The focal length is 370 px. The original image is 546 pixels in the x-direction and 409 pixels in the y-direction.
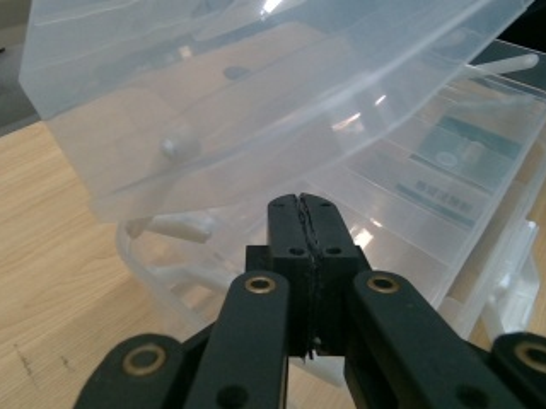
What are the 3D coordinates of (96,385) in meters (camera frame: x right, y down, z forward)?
(-0.025, 0.026, 0.051)

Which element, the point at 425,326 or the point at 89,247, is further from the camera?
the point at 89,247

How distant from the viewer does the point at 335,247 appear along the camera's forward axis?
8.5 cm

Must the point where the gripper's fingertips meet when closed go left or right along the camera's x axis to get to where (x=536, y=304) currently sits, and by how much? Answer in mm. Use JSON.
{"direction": "right", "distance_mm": 212}

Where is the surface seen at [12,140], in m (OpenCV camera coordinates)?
(-0.304, -0.075, 0.419)

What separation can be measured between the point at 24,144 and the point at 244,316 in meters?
0.460

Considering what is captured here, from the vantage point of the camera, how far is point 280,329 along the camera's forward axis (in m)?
0.061

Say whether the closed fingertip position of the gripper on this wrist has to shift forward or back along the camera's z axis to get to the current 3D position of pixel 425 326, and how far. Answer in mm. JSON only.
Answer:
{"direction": "back", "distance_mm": 52}

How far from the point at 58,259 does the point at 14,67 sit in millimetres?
1846

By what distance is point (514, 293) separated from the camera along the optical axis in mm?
243

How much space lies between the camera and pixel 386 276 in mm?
76

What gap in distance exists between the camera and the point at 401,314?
0.065 meters

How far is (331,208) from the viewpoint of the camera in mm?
114

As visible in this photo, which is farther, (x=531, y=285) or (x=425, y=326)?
(x=531, y=285)

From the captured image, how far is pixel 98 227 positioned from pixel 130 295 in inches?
3.30

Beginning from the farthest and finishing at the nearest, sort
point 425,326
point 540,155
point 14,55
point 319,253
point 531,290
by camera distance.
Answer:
point 14,55 → point 540,155 → point 531,290 → point 319,253 → point 425,326

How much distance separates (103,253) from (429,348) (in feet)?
1.043

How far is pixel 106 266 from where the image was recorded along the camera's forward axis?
1.024 feet

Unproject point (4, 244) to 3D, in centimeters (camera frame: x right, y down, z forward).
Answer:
(-24.0, 3.6, 32.0)

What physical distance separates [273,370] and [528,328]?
323 mm

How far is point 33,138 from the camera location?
0.423m

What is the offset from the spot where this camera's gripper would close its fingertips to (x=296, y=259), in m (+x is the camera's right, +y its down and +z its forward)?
(-0.001, 0.005, -0.033)

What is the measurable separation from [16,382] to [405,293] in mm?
285

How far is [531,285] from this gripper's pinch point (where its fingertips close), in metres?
0.224

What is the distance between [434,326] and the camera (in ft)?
0.202

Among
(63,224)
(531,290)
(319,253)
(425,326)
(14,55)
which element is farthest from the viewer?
(14,55)

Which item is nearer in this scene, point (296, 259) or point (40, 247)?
point (296, 259)
